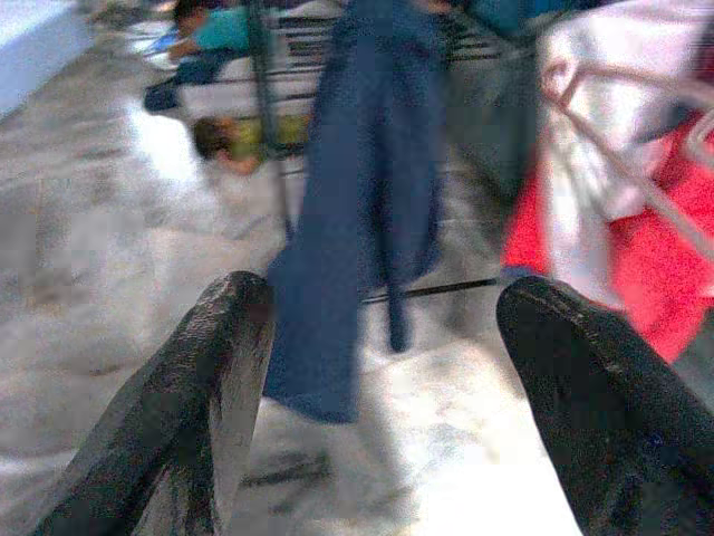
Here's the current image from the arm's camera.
From the lens, the spot at pixel (625,207) is about 58.9 cm away.
From the lens, the spot at pixel (656,202) is about 53.9 cm away.
In the real scene, the spot at pixel (59,340) and the spot at pixel (584,279) are separated by 101.6 cm, point to point.
Along the camera's viewing axis, the spot at pixel (230,362) is 6.5 cm out.
The distance from the camera to the spot at pixel (59,340) exceeds that to the spot at pixel (674,201) by 41.6 cm.
As far as I can tell, the spot at pixel (42,32) is 39.4 cm from the camera.
Measured from the camera, the spot at pixel (584,279) is 66.4 cm away.
